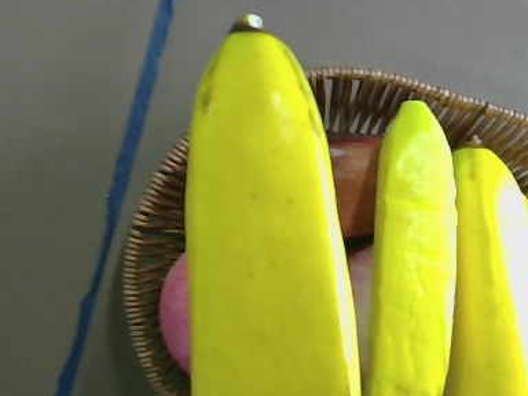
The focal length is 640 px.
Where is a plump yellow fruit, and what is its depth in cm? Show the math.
Pixel: (277, 373)
Endpoints: (189, 270), (345, 264)
Span in the image = √((345 − 189)² + (270 − 264)²) = 156 px
Physical span ≈ 3.5 cm
Depth = focal length × physical span ÷ span in the image = 640 × 3.5 ÷ 156 = 14.4 cm
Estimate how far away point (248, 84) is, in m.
0.150
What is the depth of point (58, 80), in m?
0.379
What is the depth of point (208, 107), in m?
0.154
